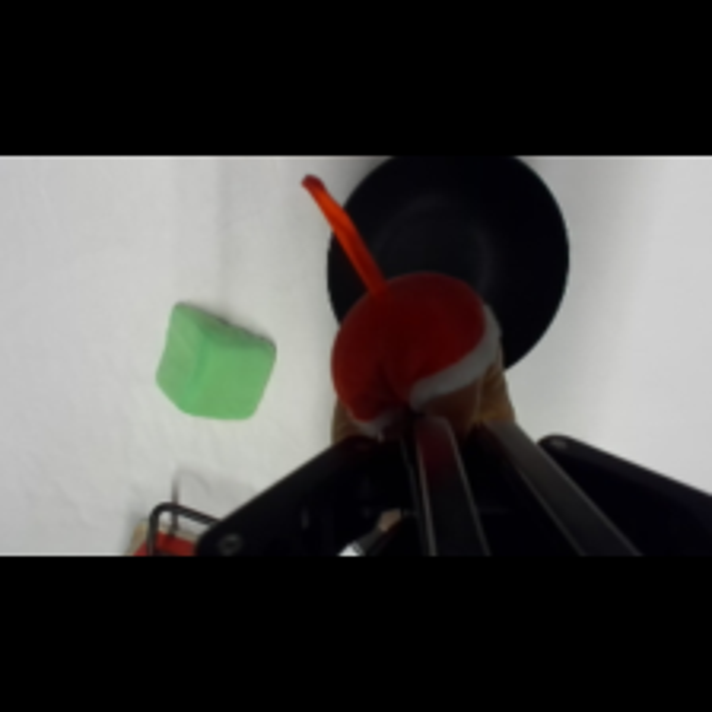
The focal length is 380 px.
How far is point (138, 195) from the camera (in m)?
0.34
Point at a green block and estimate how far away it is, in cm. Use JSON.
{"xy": [217, 370], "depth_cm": 32.4}
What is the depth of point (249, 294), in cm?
35.1
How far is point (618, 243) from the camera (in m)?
0.33
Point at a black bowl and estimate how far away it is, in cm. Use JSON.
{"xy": [491, 224], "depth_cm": 32.5}
